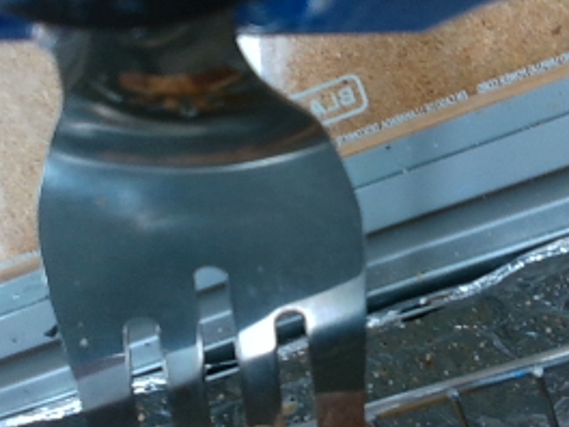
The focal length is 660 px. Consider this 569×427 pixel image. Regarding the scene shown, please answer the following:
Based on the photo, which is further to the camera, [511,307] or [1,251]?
[1,251]

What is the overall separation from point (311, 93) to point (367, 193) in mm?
33

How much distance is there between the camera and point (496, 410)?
0.741 ft

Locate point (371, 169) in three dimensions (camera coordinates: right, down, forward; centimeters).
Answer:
(2.5, -1.3, 18.9)

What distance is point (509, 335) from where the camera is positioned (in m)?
0.209

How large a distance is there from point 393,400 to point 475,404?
0.314ft

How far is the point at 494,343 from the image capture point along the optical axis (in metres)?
0.211

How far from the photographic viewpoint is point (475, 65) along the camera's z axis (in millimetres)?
240

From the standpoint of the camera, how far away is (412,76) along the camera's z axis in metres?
0.243

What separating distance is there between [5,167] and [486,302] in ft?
0.628

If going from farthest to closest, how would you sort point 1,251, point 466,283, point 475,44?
point 1,251 → point 475,44 → point 466,283

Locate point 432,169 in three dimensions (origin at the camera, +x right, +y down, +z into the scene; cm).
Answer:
(4.2, -1.3, 18.5)

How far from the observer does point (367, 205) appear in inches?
7.50

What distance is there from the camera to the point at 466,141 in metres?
0.183

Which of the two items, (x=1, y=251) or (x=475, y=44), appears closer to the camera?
(x=475, y=44)

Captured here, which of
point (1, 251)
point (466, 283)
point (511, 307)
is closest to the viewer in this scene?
point (466, 283)

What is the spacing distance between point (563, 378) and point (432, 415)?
45mm

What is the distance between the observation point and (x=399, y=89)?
245 mm

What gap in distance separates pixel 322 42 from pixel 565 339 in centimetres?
13.1

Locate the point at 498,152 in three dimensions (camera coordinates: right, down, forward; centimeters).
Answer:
(5.9, -1.7, 18.1)

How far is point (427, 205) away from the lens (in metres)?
0.188

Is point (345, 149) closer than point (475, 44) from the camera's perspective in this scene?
Yes

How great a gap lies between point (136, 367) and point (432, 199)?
0.100m
